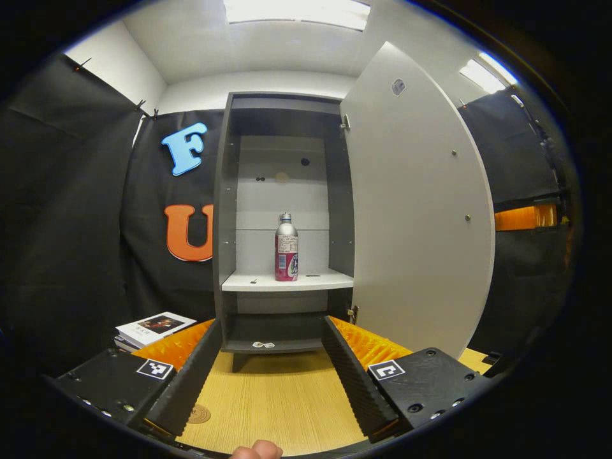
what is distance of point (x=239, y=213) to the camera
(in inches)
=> 27.4 in
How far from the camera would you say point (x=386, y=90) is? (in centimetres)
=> 31.1 cm
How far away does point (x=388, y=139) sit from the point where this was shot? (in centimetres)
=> 35.4 cm
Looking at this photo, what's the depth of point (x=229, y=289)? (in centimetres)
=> 41.8 cm
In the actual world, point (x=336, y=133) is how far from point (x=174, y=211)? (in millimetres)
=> 782 mm
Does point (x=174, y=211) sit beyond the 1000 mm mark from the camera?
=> nope
